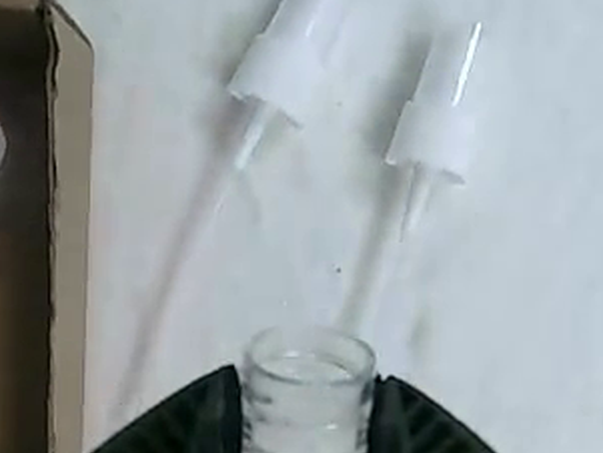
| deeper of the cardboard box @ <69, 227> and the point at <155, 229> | The point at <155, 229>. |
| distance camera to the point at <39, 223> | 28.4 centimeters. |
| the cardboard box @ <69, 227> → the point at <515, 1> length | 15.9 centimeters. |
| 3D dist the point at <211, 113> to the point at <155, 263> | 5.0 centimeters. |
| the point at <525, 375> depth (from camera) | 28.3 centimeters. |
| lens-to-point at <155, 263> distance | 27.8 centimeters. |
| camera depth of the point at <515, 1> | 29.6 centimeters. |
